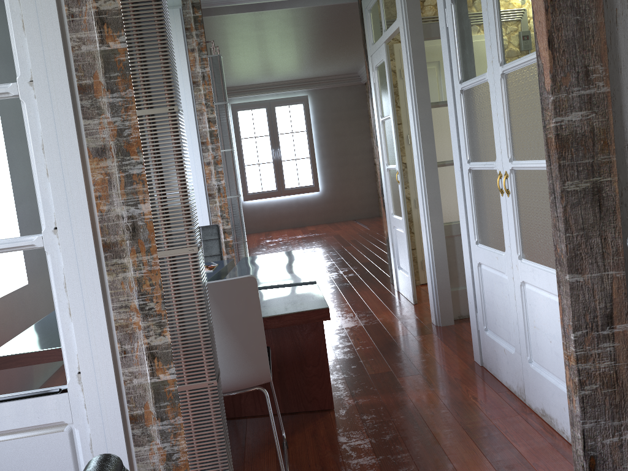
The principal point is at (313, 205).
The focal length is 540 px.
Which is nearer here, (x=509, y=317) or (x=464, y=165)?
(x=509, y=317)

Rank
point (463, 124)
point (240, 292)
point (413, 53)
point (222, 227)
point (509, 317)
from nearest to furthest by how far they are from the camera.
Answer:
point (240, 292), point (509, 317), point (463, 124), point (413, 53), point (222, 227)

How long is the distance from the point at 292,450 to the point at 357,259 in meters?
4.50

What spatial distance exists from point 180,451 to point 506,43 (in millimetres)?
2049

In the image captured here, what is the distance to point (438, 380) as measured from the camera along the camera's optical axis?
9.95 feet

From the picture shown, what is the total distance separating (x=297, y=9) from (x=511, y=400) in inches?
186

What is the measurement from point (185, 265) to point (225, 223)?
3.12m

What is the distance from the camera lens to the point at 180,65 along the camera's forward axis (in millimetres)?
4550

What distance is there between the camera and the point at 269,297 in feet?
8.80

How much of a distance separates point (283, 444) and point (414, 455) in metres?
0.60

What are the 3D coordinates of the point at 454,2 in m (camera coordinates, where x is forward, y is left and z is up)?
(2.90, -0.75, 1.09)

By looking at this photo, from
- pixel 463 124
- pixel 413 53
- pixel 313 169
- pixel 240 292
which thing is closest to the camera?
pixel 240 292

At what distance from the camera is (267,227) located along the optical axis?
37.0 feet

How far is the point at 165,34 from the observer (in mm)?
1498

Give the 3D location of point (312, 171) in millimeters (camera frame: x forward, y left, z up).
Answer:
(11189, 32, 695)

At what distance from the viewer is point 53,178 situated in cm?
153

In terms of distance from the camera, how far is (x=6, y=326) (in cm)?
157

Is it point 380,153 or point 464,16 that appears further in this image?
point 380,153

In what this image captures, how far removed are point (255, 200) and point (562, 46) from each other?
32.4 feet

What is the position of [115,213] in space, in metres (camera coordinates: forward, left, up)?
(1.54, 0.56, -0.02)

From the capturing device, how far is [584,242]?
1.58 meters

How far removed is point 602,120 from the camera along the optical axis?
5.13 ft

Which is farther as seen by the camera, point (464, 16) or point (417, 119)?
point (417, 119)
